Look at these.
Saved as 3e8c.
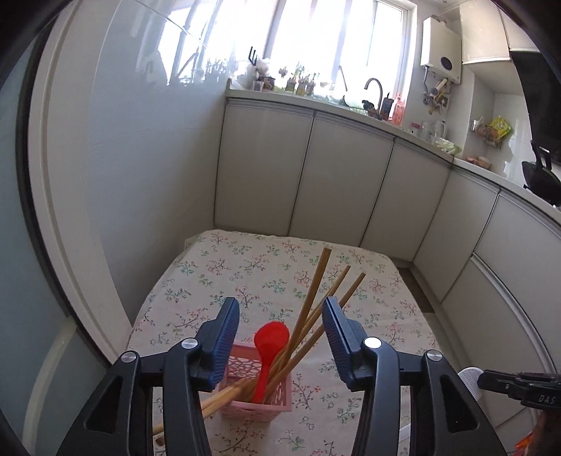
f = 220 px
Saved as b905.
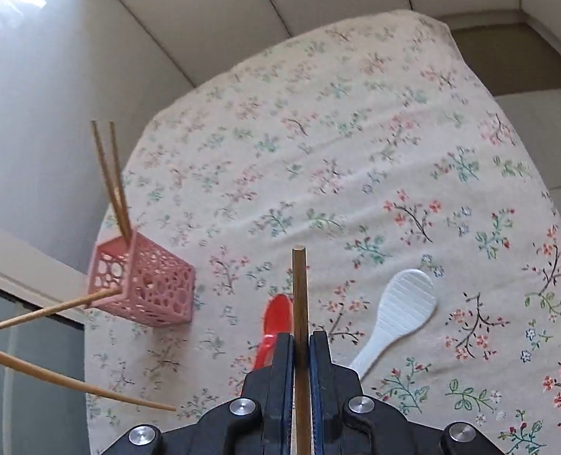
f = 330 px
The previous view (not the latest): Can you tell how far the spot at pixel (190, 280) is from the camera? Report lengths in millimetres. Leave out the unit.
409
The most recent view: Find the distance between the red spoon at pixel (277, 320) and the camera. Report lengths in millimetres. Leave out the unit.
291
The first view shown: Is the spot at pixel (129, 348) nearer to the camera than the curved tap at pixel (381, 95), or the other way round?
spot at pixel (129, 348)
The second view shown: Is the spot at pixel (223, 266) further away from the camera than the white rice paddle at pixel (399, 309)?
Yes
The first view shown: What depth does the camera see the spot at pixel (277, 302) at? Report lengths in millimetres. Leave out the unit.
423
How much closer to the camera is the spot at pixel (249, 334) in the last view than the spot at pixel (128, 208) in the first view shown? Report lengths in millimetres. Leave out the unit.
80
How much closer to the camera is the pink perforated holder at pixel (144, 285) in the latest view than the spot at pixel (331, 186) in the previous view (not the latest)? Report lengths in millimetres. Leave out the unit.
692
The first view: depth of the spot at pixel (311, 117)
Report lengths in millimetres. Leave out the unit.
825
